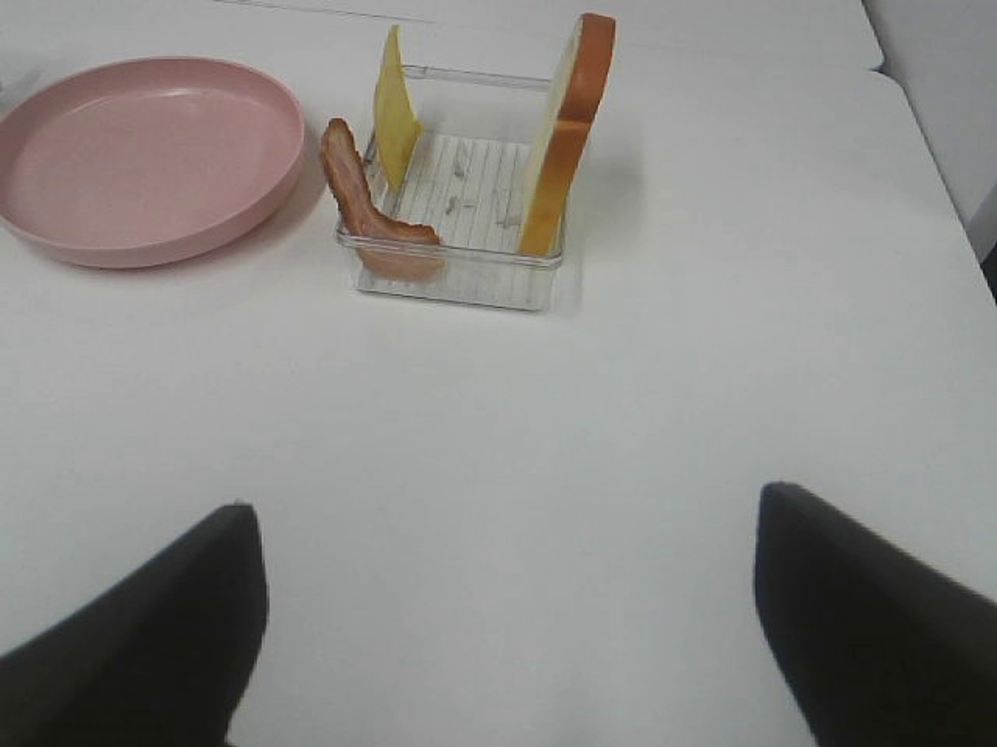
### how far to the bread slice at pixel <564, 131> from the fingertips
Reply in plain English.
The separation between the fingertips and the bread slice at pixel <564, 131> measures 34.5 cm.

